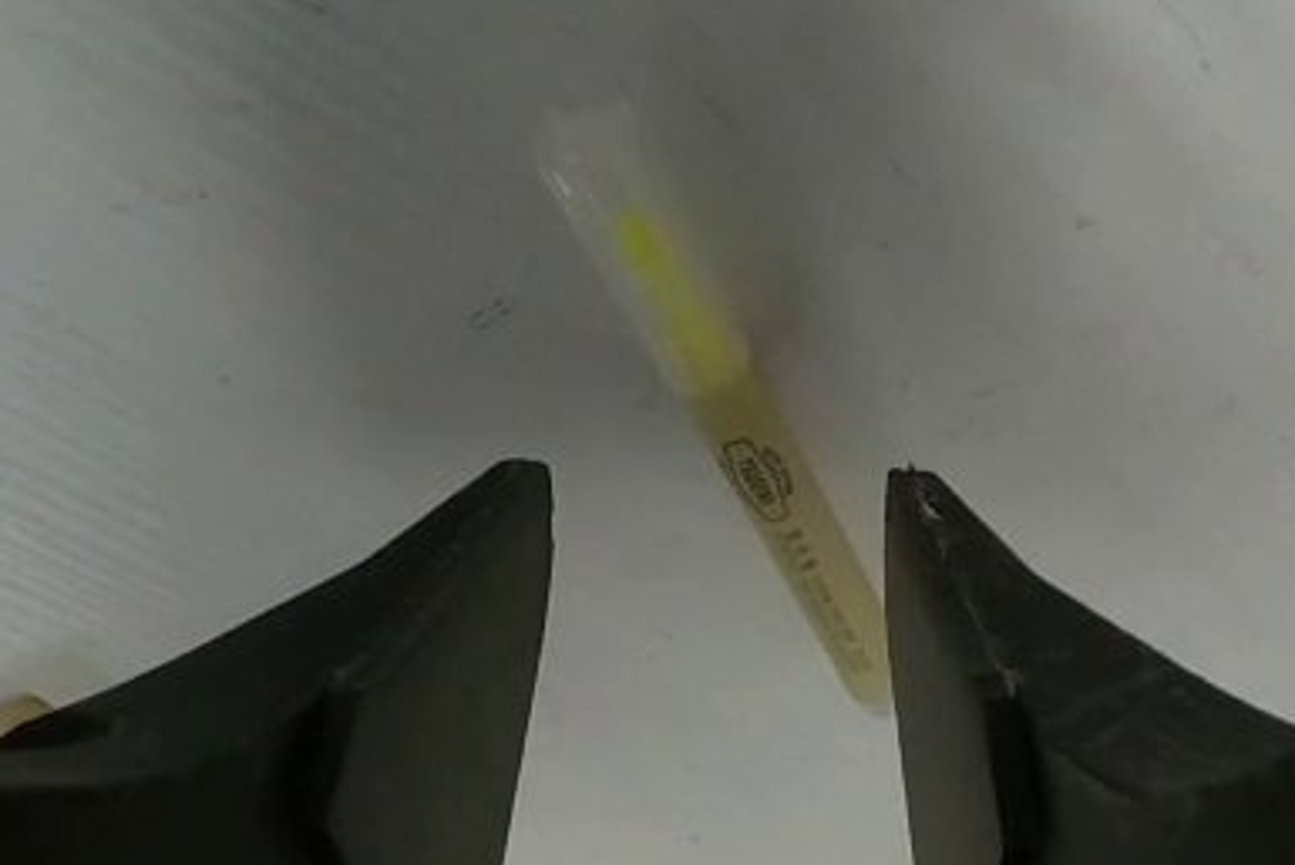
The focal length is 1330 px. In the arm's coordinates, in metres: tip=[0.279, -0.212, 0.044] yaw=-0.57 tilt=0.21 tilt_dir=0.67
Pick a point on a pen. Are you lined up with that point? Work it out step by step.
Pen: at (714, 392)
Going straight down, the gripper lands at: (700, 317)
Error right in the picture ~ 0.001 m
Error up in the picture ~ -0.012 m
Picture right, in the arm's axes = (cos(yaw), sin(yaw)) = (cos(-0.57), sin(-0.57)) = (0.842, -0.540)
Picture up, in the arm's axes = (-sin(yaw), cos(yaw)) = (0.540, 0.842)
Move = error right * picture right + error up * picture up = 0.001 * (0.842, -0.540) + (-0.012) * (0.540, 0.842) = (-0.006, -0.011) m
Target = tip + move = (0.279, -0.212) + (-0.006, -0.011) = (0.273, -0.223) m
Distance to move = sqrt((-0.006)**2 + (-0.011)**2) = 0.013 m
Lined up (within 0.02 m)? 0.013 < 0.02, so yes
